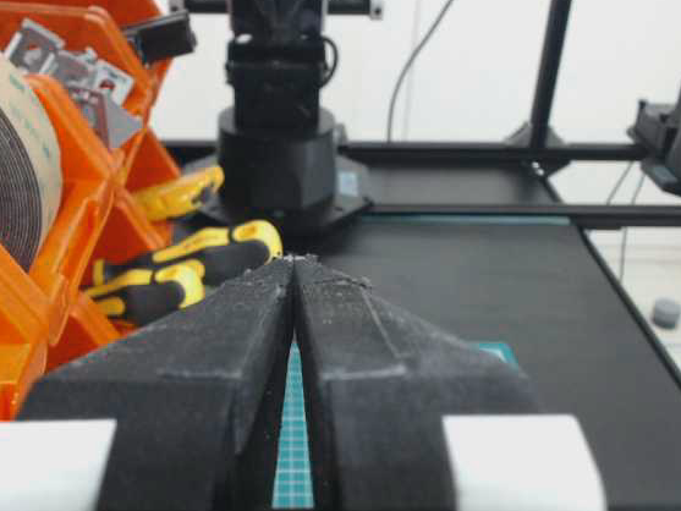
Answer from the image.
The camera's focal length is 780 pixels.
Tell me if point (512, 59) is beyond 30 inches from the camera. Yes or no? Yes.
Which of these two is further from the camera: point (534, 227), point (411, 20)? point (411, 20)
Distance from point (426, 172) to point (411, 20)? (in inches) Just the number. 25.0
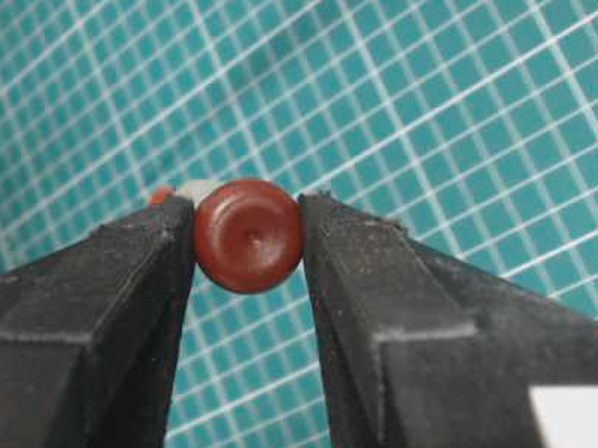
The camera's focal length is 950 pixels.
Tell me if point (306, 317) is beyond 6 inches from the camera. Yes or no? Yes.
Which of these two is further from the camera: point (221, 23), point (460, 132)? point (221, 23)
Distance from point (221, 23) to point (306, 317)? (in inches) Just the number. 4.0
